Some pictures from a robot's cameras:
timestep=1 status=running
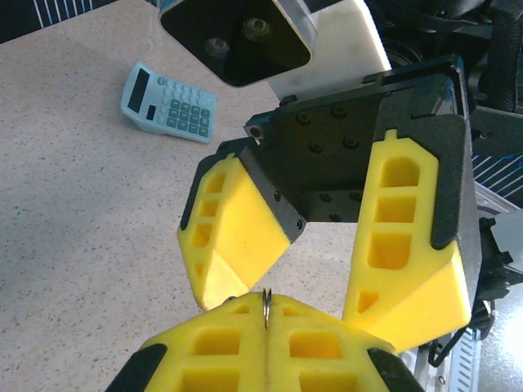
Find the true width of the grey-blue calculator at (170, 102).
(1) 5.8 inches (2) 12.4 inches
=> 1
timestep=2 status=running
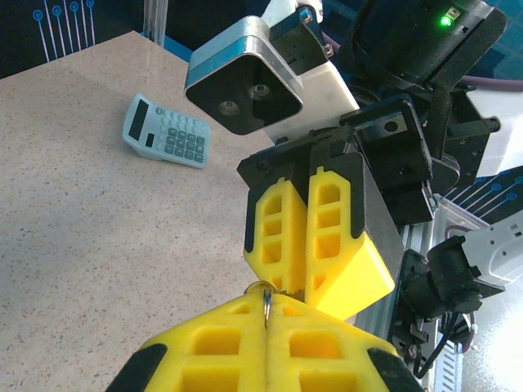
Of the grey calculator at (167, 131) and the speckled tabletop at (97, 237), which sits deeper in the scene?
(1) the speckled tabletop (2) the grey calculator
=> 2
